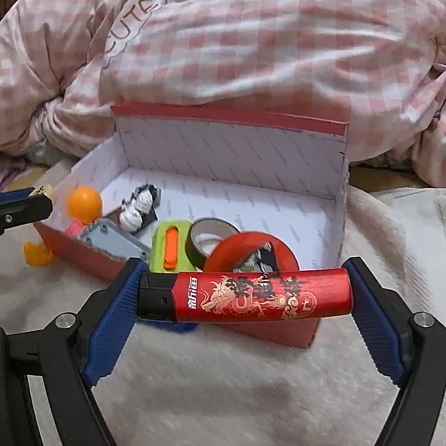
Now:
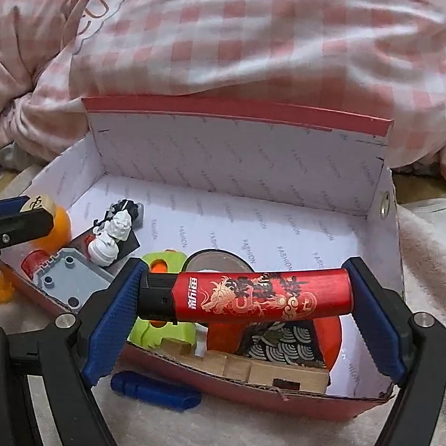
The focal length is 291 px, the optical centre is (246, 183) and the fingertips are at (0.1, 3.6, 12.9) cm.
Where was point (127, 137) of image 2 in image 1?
[147, 137]
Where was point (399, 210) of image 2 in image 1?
[360, 193]
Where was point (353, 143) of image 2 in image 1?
[320, 141]
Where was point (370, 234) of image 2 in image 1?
[336, 212]
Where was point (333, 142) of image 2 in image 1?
[304, 141]
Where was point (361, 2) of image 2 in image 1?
[327, 29]
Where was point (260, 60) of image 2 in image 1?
[248, 79]
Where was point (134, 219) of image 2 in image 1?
[154, 198]
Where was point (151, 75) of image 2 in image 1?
[167, 89]
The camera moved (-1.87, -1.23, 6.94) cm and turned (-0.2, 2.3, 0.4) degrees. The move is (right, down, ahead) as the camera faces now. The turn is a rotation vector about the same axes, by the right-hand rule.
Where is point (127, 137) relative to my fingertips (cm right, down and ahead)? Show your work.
In image 1: (147, 137)
Lens distortion: small
With the camera's turn undone = (147, 137) rotated by (0.2, -2.3, -0.4) degrees = (133, 136)
Disparity in x = 133 - 127 = 6 px, too small to triangulate
Depth ~ 25.8 cm
Right of the camera ~ -11.3 cm
Down from the camera ~ -4.3 cm
From the fingertips = (right, down, depth) - fingertips = (-11.3, -4.3, 25.8) - (0.1, 3.6, 12.9) = (-11.4, -7.9, 12.9) cm
Between the fingers? no
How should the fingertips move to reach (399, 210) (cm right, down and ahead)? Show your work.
In image 1: (360, 193)
Lens distortion: too large to triangulate
Depth ~ 21.5 cm
Right of the camera ~ 12.6 cm
Down from the camera ~ 2.2 cm
From the fingertips = (right, down, depth) - fingertips = (12.6, 2.2, 21.5) - (0.1, 3.6, 12.9) = (12.5, -1.4, 8.6) cm
Between the fingers? no
